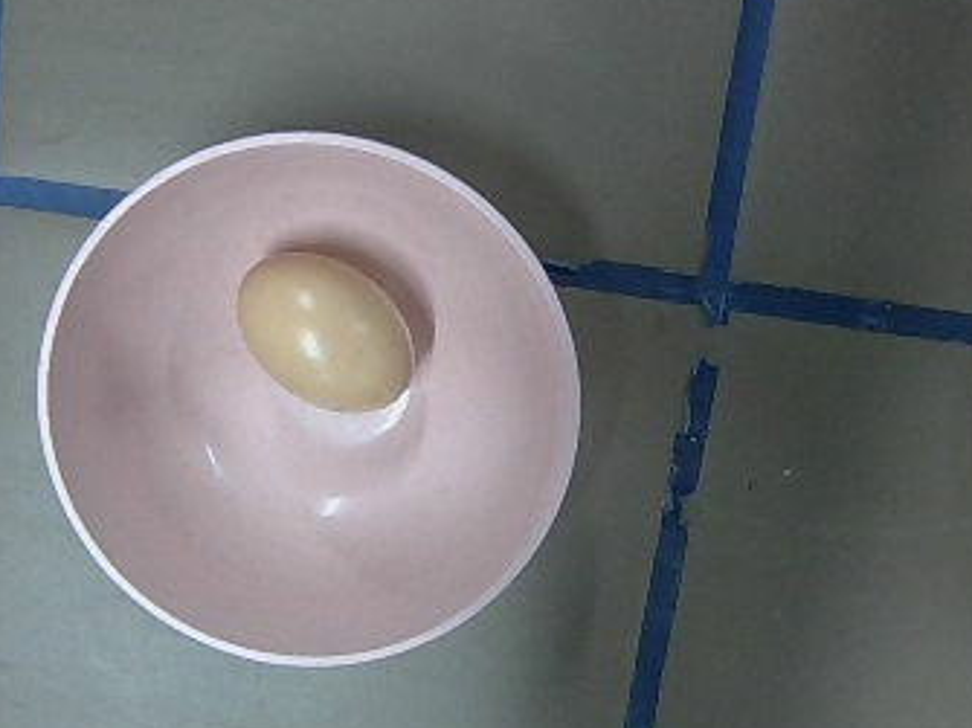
Query: Measured lengthwise in real life, which is shorter, the pink bowl seen at 303,535 or the egg?
Result: The egg
Query: To land on the pink bowl seen at 303,535, should the egg move up or down on screen?
Result: Down
Query: Would the pink bowl seen at 303,535 have to shift to the right or to the left to be centred horizontally in the shot?
Result: Right
